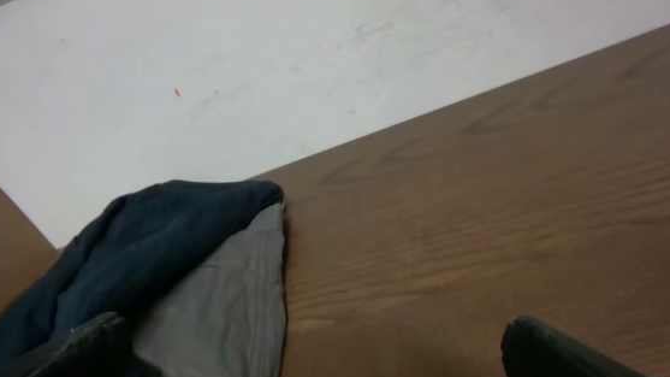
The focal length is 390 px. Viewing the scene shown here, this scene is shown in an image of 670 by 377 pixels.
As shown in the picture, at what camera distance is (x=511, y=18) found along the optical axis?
21.93 inches

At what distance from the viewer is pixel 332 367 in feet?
0.933

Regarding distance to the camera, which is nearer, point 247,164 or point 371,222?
point 371,222

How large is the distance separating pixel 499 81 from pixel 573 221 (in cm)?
33.5

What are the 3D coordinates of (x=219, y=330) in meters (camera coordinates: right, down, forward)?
(-0.089, 0.109, 0.293)

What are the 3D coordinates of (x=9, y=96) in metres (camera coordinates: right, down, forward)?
(-0.478, -0.134, 0.552)

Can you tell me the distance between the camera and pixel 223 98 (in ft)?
1.894

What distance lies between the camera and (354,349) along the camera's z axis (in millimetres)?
292

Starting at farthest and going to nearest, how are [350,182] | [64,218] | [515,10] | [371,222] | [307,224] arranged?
[64,218] > [515,10] > [350,182] > [307,224] > [371,222]

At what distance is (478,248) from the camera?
33.7cm

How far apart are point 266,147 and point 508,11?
0.398 metres

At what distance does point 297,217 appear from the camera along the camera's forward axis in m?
0.484

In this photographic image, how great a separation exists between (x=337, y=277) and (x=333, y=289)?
16mm

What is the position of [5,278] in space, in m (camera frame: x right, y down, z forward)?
(-0.528, 0.144, 0.596)

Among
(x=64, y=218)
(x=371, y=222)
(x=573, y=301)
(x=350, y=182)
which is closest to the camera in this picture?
(x=573, y=301)

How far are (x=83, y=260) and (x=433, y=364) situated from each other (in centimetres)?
32.1

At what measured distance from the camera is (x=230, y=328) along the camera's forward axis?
299 millimetres

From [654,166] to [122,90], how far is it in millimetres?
639

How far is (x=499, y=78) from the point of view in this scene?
1.958ft

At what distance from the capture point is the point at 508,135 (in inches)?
18.64

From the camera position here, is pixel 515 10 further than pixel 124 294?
Yes

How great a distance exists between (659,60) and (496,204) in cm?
32.7

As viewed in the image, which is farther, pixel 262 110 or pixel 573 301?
pixel 262 110
